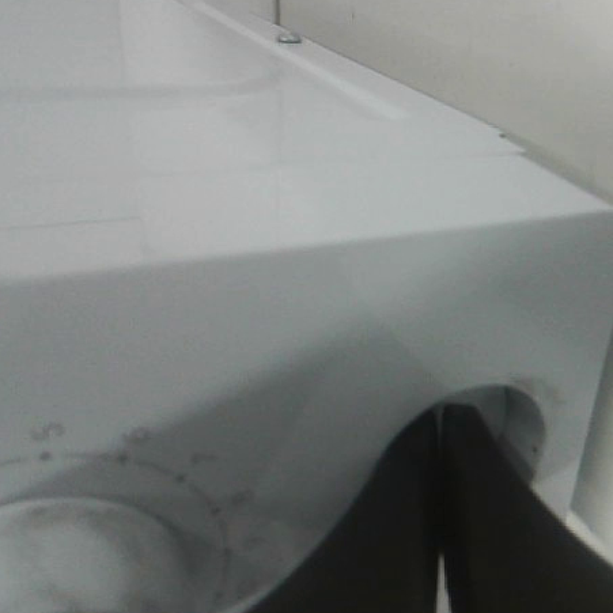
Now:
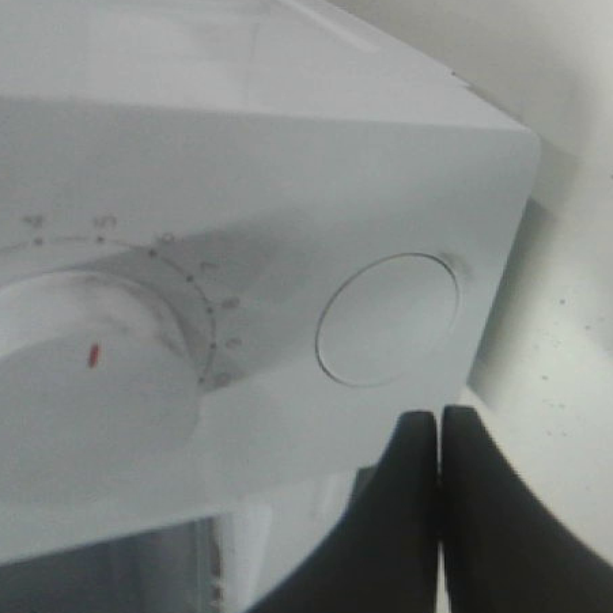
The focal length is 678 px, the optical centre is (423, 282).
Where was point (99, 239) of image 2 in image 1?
[44, 456]
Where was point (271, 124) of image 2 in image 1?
[261, 265]
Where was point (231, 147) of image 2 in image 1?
[210, 305]
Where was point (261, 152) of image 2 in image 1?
[253, 304]
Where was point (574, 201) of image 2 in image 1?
out of view
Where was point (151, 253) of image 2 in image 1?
[121, 459]
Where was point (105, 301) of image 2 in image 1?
[50, 550]
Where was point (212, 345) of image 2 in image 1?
[225, 551]
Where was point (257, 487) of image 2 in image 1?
out of view
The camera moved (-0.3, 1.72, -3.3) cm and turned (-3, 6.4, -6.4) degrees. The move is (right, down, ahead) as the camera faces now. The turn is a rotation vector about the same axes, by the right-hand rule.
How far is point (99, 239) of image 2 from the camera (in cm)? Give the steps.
In image 1: (44, 456)
Lens distortion: small
Corrected for the turn = (44, 456) rotated by (3, -6.4, 6.4) degrees = (-74, 380)
Parallax in x = -74 − 99 = -173 px
Pixels from centre = -74 − 423 = -497 px
Depth = (focal length × move right − pixels from centre × move ahead) / parallax = (678 × (-0.3) − (-497) × (-3.3)) / (-173) = (-203.4 − 1640.1) / (-173) = -1843.5 / (-173) = 10.7 cm
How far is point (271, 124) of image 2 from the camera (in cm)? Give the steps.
In image 1: (261, 265)
Lens distortion: small
Corrected for the turn = (261, 265) rotated by (3, -6.4, 6.4) degrees = (183, 205)
Parallax in x = 183 − 271 = -88 px
Pixels from centre = 183 − 423 = -240 px
Depth = (focal length × move right − pixels from centre × move ahead) / parallax = (678 × (-0.3) − (-240) × (-3.3)) / (-88) = (-203.4 − 792) / (-88) = -995.4 / (-88) = 11.3 cm
